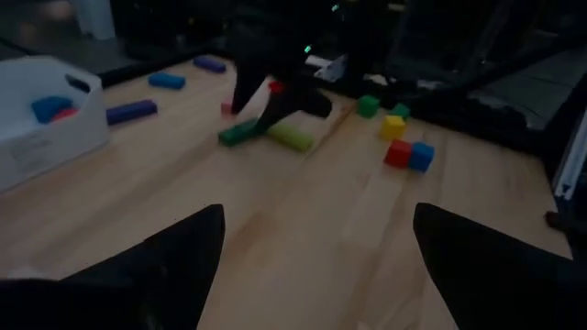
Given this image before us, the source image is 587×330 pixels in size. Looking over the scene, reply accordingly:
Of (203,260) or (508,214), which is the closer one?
(203,260)

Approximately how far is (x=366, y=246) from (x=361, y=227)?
0.083 ft

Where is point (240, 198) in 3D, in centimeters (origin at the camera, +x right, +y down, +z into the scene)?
(-6.5, 3.7, 35.5)

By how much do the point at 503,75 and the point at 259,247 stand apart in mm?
482

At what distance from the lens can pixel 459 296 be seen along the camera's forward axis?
0.270ft

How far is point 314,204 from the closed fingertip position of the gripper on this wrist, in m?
0.254

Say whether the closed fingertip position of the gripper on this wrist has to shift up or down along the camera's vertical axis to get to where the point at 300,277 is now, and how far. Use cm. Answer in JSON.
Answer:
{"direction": "down", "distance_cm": 8.5}

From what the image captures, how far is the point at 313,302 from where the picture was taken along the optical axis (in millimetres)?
265

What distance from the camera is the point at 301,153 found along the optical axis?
443 mm

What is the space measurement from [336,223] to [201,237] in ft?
0.887

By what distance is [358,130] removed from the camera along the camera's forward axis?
51.6cm

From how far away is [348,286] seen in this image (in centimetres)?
28.1

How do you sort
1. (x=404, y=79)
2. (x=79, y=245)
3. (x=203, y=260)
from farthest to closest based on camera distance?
(x=404, y=79) > (x=79, y=245) > (x=203, y=260)

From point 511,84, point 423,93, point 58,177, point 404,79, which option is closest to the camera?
point 58,177

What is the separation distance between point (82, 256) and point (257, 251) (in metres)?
0.162

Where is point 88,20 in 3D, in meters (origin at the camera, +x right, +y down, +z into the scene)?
(-2.111, -1.501, 2.994)

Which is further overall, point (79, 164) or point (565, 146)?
point (565, 146)

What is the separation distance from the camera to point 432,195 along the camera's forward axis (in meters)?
0.401

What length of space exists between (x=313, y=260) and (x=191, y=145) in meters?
0.246

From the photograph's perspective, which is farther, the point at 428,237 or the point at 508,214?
the point at 508,214

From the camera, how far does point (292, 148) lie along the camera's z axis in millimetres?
449

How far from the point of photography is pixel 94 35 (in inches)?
121.41

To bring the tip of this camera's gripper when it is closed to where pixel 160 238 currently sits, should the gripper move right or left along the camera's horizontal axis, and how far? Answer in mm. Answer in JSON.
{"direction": "left", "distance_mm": 44}

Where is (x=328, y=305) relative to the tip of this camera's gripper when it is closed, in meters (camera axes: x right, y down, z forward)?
(0.020, 0.104, 0.154)

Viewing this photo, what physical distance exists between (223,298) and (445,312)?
0.203 metres

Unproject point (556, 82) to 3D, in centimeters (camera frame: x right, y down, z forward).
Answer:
(299.7, -97.5, 337.7)

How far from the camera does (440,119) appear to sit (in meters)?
0.563
